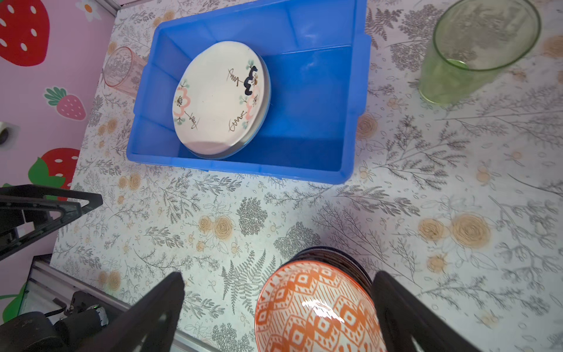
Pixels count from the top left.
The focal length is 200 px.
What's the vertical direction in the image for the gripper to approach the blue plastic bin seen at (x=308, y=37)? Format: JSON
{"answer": "up"}
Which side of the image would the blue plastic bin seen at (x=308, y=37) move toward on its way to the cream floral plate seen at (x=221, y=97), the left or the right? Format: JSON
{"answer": "left"}
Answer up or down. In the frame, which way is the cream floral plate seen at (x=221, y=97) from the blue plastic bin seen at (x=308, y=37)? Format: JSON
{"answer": "down"}
